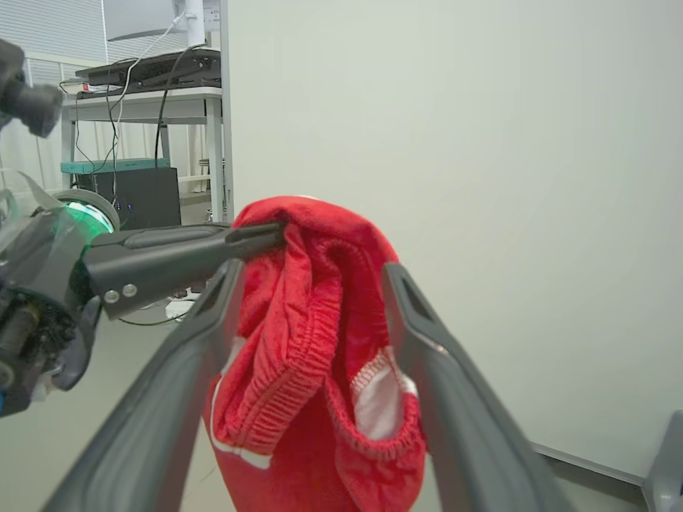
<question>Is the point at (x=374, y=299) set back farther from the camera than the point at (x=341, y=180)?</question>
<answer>no</answer>
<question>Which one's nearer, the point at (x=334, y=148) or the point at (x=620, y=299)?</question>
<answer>point at (x=620, y=299)</answer>
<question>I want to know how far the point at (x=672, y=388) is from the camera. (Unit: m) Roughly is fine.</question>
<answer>0.60</answer>
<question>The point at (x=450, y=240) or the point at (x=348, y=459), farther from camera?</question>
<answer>point at (x=450, y=240)</answer>
